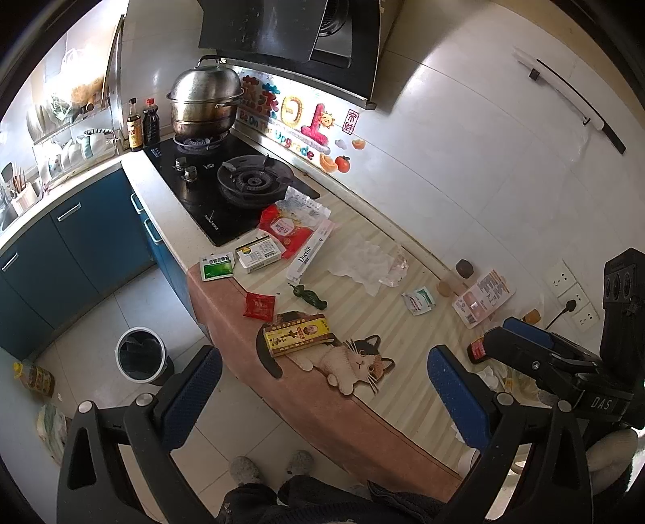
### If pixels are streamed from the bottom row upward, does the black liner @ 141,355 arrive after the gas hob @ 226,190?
no

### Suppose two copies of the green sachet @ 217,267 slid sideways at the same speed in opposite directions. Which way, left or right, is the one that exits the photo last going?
right

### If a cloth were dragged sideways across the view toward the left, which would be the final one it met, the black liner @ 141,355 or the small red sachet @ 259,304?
the black liner

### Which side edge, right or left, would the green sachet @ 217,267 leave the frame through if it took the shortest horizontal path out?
left

